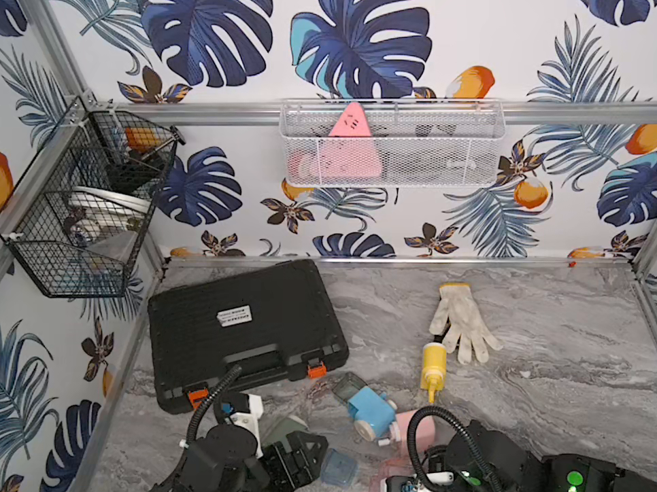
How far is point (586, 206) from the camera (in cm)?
114.9
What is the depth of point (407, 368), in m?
1.050
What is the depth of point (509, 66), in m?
0.905
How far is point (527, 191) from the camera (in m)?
1.120
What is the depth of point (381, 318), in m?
1.136
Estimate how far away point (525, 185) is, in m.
1.107
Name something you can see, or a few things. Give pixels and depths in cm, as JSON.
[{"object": "yellow pencil sharpener", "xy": [434, 373], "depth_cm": 95.6}, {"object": "pink triangular object", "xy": [349, 150], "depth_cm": 93.0}, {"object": "grey clear sharpener tray", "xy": [348, 385], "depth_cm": 101.5}, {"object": "black wire basket", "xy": [77, 221], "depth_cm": 85.7}, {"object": "white knit work glove", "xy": [467, 329], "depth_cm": 108.2}, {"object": "black plastic tool case", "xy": [214, 336], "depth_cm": 101.5}]
